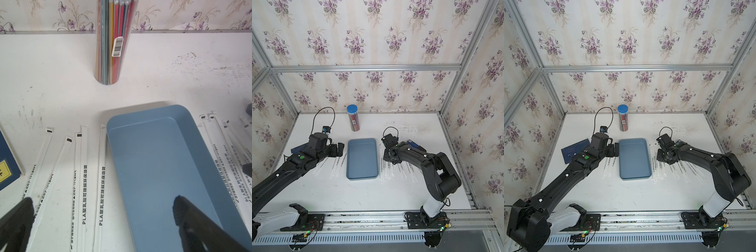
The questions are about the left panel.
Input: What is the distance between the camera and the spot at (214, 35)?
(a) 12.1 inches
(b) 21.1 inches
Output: (b) 21.1 inches
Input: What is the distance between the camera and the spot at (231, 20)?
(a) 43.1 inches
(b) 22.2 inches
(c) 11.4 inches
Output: (b) 22.2 inches
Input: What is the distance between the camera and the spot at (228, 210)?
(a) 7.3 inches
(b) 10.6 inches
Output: (b) 10.6 inches
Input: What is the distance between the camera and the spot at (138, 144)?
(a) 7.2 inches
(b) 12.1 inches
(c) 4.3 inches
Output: (b) 12.1 inches
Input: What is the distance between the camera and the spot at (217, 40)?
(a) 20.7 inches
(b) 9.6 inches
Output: (a) 20.7 inches
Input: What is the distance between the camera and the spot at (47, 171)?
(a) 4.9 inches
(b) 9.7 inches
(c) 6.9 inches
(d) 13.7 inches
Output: (b) 9.7 inches
